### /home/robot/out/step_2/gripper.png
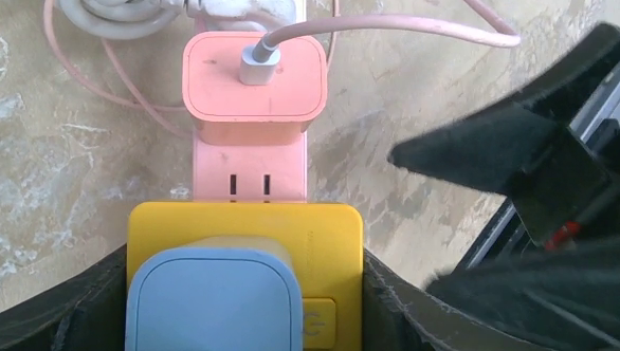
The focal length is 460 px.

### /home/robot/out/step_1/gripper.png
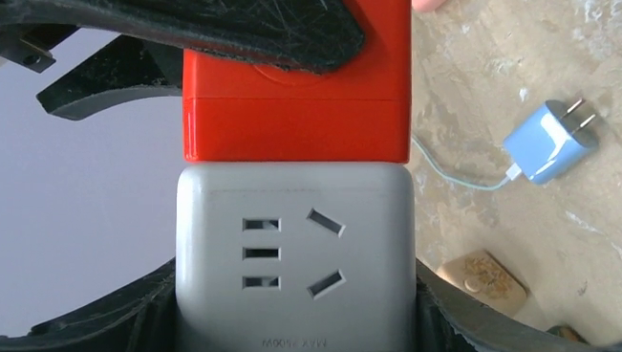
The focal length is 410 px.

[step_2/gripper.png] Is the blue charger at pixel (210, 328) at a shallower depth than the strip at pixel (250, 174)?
Yes.
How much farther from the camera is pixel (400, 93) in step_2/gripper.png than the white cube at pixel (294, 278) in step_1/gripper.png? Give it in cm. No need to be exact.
25 centimeters.
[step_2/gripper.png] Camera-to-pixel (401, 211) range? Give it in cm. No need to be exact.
35 centimeters.
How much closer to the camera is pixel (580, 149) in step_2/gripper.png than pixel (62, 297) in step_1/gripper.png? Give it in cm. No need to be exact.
39 centimeters.
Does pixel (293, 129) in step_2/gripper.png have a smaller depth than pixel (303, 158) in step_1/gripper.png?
No.
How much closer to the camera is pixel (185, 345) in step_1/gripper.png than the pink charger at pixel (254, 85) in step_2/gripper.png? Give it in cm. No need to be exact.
4 centimeters.
